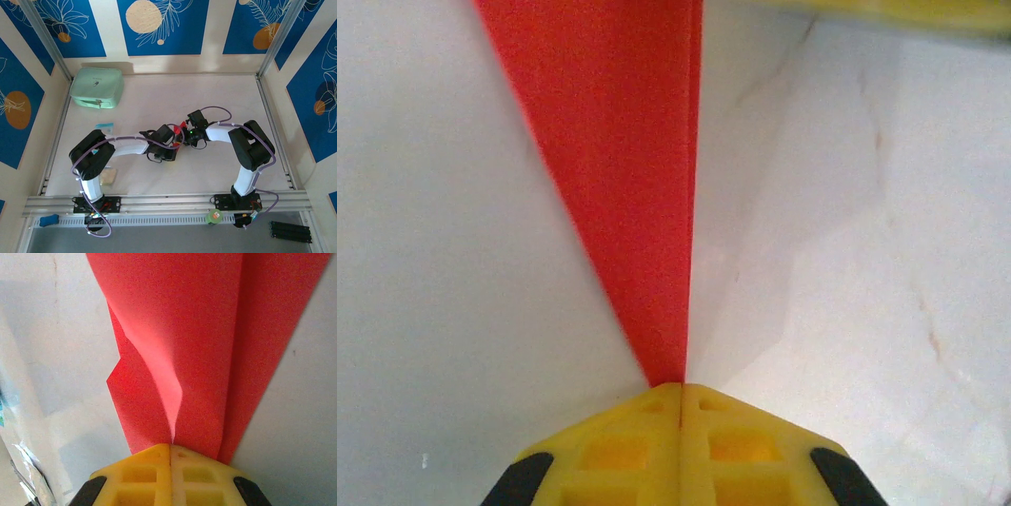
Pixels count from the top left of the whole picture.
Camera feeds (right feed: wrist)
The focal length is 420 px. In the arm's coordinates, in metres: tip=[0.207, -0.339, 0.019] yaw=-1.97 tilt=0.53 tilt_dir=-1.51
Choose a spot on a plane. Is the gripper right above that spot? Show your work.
Plane: at (622, 158)
Going straight down, the gripper lands at: (674, 399)
Offset right in the image ≈ -0.012 m
Offset up in the image ≈ 0.055 m
Image right, in the arm's axes = (cos(yaw), sin(yaw)) = (cos(-1.97), sin(-1.97)) = (-0.389, -0.921)
Image up, in the arm's axes = (-sin(yaw), cos(yaw)) = (0.921, -0.389)
Move = offset right × image right + offset up × image up = -0.012 × (-0.389, -0.921) + 0.055 × (0.921, -0.389) = (0.055, -0.010) m
Goal = tip + move = (0.207, -0.339) + (0.055, -0.010) = (0.262, -0.349) m
Distance to move = √(0.055² + (-0.010)²) = 0.056 m
Lined up (within 0.02 m)? 0.056 ≥ 0.02, so no
